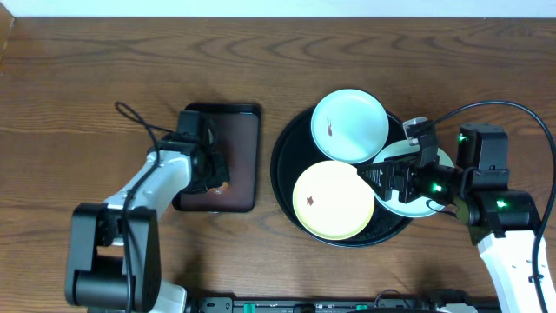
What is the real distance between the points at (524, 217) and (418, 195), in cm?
17.9
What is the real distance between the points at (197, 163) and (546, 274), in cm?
50.5
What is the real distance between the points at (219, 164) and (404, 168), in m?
0.381
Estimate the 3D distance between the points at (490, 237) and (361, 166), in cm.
24.4
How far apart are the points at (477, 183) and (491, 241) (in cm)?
9.1
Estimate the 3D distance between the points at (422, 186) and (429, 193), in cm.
1.5
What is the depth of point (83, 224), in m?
0.452
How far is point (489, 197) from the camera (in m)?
0.509
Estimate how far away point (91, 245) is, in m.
0.451
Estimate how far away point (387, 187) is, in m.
0.634
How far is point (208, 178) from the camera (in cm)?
79.4
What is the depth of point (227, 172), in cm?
82.1
